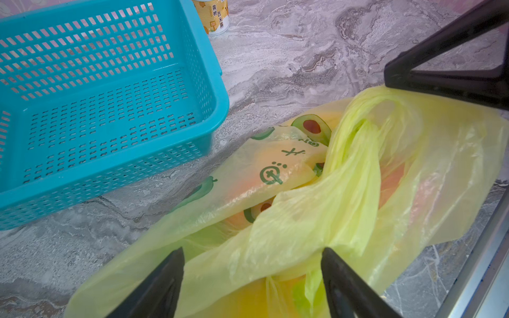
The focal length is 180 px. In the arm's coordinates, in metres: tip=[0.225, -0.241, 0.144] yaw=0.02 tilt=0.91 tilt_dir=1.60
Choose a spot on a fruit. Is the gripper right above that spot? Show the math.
Fruit: at (308, 123)
Going straight down, the gripper lands at: (251, 258)
Offset right in the picture: about 0.071 m
Offset up in the picture: about 0.133 m
Picture right, in the arm's axes = (cos(yaw), sin(yaw)) = (cos(0.02), sin(0.02)) = (1.000, 0.020)
Picture up, in the arm's axes = (-sin(yaw), cos(yaw)) = (-0.020, 1.000)
Move = offset right * picture right + offset up * picture up = 0.071 * (1.000, 0.020) + 0.133 * (-0.020, 1.000) = (0.068, 0.134) m
New position = tip + move = (0.225, -0.241) + (0.068, 0.134) = (0.293, -0.107) m
Distance to move = sqrt(0.068^2 + 0.134^2) = 0.150 m
Lined up (within 0.02 m)? 0.150 >= 0.02, so no
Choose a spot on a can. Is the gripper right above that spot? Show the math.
Can: at (218, 19)
Going straight down, the gripper lands at: (251, 258)
Offset right in the picture: about -0.063 m
Offset up in the picture: about 0.387 m
Picture right, in the arm's axes = (cos(yaw), sin(yaw)) = (cos(0.02), sin(0.02)) = (1.000, 0.020)
Picture up, in the arm's axes = (-sin(yaw), cos(yaw)) = (-0.020, 1.000)
Move = offset right * picture right + offset up * picture up = -0.063 * (1.000, 0.020) + 0.387 * (-0.020, 1.000) = (-0.071, 0.386) m
New position = tip + move = (0.225, -0.241) + (-0.071, 0.386) = (0.154, 0.145) m
Distance to move = sqrt((-0.071)^2 + 0.386^2) = 0.392 m
Lined up (within 0.02 m)? 0.392 >= 0.02, so no
